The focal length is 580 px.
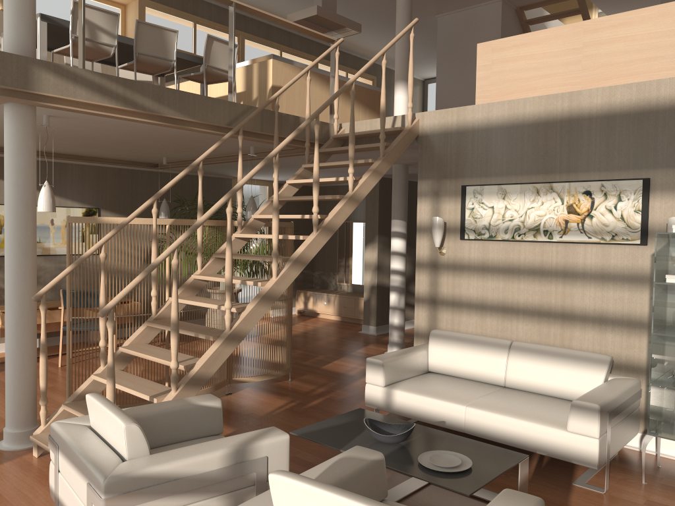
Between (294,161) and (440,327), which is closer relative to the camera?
(440,327)

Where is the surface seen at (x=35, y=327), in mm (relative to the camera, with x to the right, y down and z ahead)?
(-2159, 530, 4175)

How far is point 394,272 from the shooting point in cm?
732

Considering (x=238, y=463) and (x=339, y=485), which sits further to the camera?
(x=238, y=463)

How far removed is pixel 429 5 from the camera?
9142 mm

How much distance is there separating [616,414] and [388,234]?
18.1ft

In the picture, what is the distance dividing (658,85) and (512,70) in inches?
50.0

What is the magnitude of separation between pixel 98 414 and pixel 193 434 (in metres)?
0.64

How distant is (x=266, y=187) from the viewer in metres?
10.2

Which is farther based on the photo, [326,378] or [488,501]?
[326,378]

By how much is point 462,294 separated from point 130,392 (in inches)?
115

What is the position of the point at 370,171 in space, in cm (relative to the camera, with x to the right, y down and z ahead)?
(29, -70, 505)

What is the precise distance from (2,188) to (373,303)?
5141 mm

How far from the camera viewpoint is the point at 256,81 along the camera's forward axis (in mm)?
7080

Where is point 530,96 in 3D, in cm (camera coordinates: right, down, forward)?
(166, -134, 502)

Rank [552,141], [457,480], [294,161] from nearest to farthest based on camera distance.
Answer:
[457,480] < [552,141] < [294,161]

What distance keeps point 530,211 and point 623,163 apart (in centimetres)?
78

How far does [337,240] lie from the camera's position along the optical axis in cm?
1072

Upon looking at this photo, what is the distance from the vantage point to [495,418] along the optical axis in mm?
3877

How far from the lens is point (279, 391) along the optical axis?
18.6 feet

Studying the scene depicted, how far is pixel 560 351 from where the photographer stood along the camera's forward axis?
427 centimetres

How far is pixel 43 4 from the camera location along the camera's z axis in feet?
24.9

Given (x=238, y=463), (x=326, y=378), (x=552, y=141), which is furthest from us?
(x=326, y=378)
